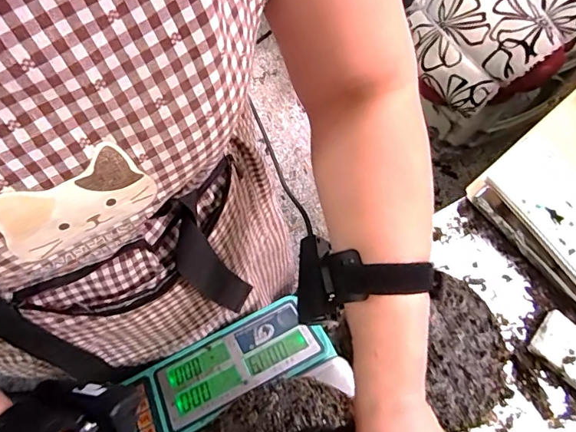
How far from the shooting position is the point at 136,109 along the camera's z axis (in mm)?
184

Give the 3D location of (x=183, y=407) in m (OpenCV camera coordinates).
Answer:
(-0.112, 0.200, 0.499)

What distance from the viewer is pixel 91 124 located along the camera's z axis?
0.18 meters

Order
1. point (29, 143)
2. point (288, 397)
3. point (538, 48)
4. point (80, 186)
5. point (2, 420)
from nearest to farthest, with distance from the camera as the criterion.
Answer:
point (29, 143), point (80, 186), point (2, 420), point (288, 397), point (538, 48)

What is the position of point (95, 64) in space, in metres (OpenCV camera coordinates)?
(-0.073, -0.057, 0.166)

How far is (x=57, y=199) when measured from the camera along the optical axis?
0.618 ft

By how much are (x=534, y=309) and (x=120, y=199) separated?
696 millimetres

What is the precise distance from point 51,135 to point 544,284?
29.52 inches

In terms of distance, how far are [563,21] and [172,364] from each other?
1056 millimetres

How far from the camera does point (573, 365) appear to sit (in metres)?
0.69

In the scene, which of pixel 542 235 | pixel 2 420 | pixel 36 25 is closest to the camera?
pixel 36 25

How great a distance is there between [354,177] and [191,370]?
32.7cm

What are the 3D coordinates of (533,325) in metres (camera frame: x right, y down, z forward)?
(0.357, 0.158, 0.720)

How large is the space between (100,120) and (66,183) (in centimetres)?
3.0

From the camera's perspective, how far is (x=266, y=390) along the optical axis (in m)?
0.46

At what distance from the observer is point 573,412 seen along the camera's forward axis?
699 millimetres

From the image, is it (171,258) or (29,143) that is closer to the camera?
(29,143)

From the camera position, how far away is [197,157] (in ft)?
0.72

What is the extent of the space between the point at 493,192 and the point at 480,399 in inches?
11.83

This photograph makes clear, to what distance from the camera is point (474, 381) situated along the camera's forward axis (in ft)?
2.04

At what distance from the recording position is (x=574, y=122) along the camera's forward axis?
811 mm

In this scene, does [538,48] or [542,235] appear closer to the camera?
[542,235]

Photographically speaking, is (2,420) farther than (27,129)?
Yes
